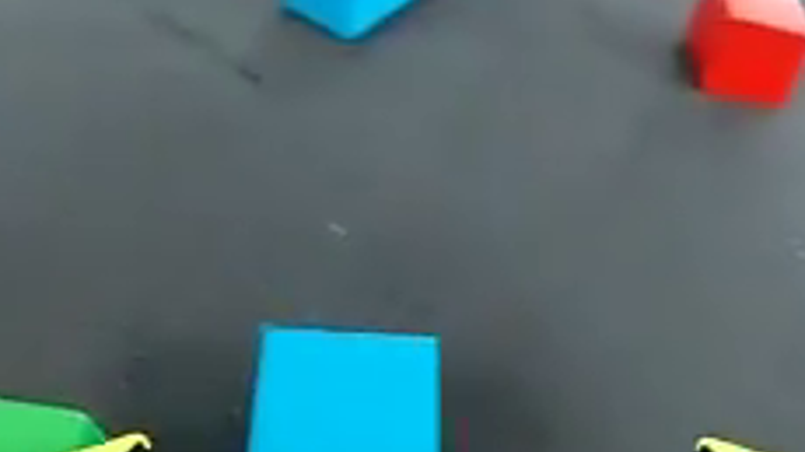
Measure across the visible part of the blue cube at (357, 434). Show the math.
Real span ≈ 3.0 cm
Edges: (251, 429), (440, 439)
Apparent span = sqrt((440 - 251)^2 + (439 - 429)^2) = 189 px
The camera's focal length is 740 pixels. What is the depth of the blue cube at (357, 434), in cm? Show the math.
Depth = focal length * real span / apparent span = 740 * 3.0 / 189 = 11.7 cm
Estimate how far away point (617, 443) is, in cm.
14.5
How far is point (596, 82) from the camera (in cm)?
22.0
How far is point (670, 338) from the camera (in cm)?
16.2
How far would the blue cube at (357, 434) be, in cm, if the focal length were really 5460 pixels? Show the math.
Depth = focal length * real span / apparent span = 5460 * 3.0 / 189 = 86.7 cm
